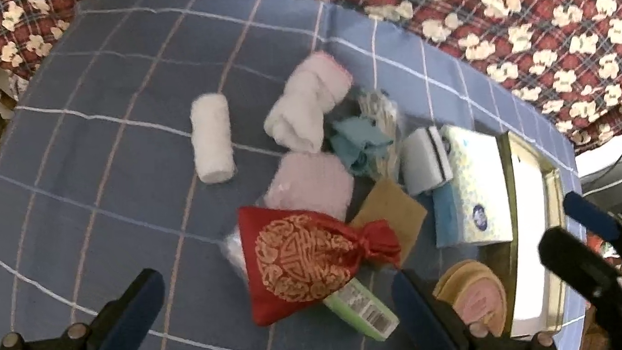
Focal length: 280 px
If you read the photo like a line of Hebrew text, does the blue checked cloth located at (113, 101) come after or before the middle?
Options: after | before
after
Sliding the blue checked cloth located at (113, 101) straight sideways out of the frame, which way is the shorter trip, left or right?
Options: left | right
left
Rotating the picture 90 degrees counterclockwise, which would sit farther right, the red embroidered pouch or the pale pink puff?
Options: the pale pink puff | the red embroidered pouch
the red embroidered pouch
